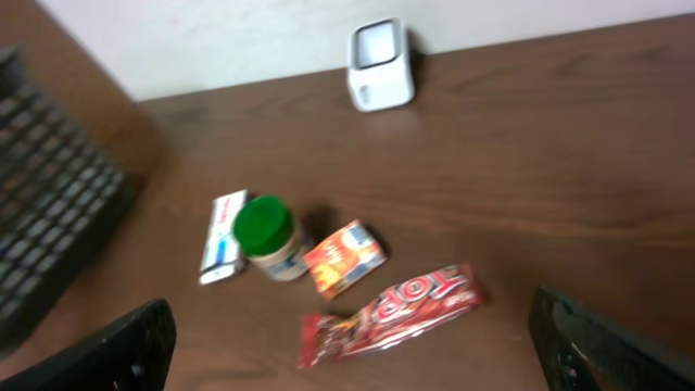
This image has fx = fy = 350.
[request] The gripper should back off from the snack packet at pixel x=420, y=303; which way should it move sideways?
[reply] Left.
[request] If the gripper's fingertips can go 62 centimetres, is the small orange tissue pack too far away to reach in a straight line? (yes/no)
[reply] No.
